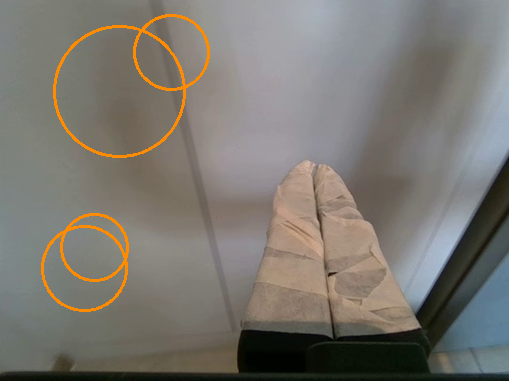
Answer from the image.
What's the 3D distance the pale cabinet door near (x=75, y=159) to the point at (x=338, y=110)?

0.356 m

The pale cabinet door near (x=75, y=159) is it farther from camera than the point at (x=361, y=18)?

yes

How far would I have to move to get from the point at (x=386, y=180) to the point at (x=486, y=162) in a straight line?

0.169 m

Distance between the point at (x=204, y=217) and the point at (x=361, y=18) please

0.370 m

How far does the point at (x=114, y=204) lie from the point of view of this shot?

0.541 m

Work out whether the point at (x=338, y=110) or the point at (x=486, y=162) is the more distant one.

the point at (x=486, y=162)

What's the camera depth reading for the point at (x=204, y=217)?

0.577 m

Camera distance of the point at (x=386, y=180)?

0.546 m

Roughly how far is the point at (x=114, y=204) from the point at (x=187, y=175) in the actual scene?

0.128 m

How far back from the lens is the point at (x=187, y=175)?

0.511 m

